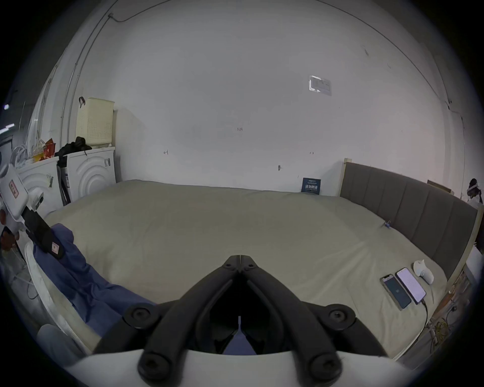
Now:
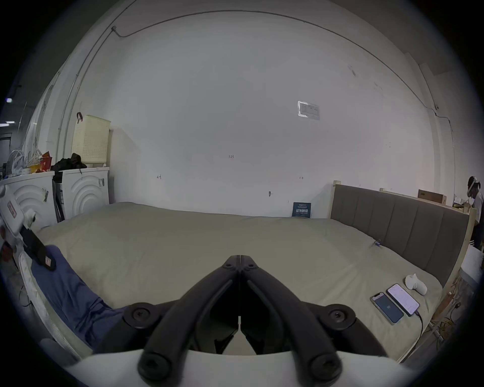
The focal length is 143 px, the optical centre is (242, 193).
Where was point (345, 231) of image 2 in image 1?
[355, 210]
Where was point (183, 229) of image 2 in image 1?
[191, 202]
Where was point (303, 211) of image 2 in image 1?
[312, 187]
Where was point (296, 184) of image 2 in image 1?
[307, 159]
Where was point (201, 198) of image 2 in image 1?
[208, 172]
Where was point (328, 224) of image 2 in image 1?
[337, 202]
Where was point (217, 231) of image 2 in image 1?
[225, 203]
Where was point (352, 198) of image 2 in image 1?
[362, 177]
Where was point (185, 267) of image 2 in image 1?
[192, 239]
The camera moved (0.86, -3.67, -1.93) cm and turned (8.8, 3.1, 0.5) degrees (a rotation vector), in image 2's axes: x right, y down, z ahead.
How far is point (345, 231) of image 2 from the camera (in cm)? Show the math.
In image 1: (355, 210)
Lens distortion: too large to triangulate
Estimated depth ≈ 73.6 cm
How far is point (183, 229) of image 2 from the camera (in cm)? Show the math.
In image 1: (191, 202)
Lens distortion: small
With the camera's turn undone = (191, 202) rotated by (-8.8, -3.1, -0.5) degrees = (181, 225)
Disparity in y = 225 − 229 = -4 px, too small to triangulate
Estimated depth ≈ 73.4 cm
